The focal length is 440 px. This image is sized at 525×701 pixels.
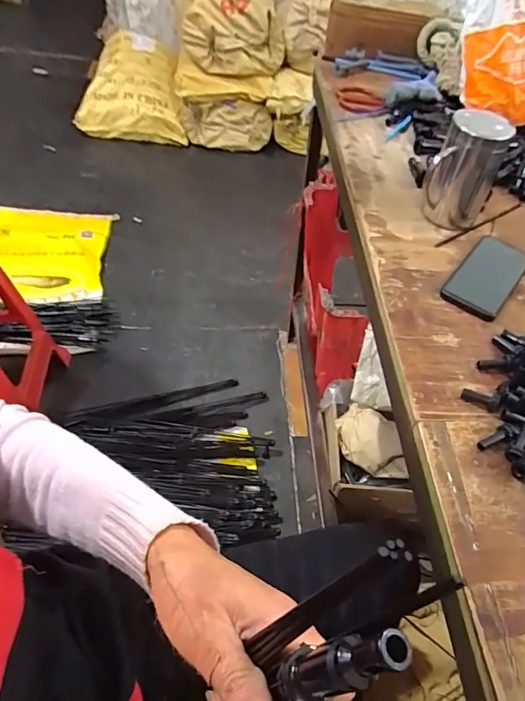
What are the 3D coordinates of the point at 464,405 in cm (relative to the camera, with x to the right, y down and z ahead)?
(20.9, 5.9, 43.6)

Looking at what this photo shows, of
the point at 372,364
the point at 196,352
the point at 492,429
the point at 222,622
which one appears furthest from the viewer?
the point at 196,352

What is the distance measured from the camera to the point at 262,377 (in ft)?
4.579

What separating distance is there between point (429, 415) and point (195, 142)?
2.083 m

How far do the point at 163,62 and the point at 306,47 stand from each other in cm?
66.1

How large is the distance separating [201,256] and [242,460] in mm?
908

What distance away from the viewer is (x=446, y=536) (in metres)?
0.336

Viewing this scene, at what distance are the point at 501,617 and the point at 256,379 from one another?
1125 millimetres

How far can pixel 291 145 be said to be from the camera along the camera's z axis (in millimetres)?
2252

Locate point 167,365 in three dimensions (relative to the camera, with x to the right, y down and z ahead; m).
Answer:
(-0.281, 0.068, 1.422)

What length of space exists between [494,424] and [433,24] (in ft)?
2.908

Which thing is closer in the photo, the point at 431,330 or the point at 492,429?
the point at 492,429

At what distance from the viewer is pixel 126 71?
2.306 metres

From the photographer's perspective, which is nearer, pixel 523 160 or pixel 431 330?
pixel 431 330

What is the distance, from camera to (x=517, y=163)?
2.471 ft

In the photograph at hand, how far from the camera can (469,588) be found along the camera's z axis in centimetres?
30.4

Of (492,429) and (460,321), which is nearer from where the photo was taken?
(492,429)

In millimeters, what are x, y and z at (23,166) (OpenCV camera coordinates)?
(-916, -665, 2081)

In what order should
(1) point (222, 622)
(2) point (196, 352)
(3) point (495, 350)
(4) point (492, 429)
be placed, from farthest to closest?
(2) point (196, 352), (3) point (495, 350), (4) point (492, 429), (1) point (222, 622)

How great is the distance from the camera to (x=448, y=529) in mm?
339

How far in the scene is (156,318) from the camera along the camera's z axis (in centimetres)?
154.0

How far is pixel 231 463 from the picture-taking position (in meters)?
1.173

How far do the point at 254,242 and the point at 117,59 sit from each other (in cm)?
112.0
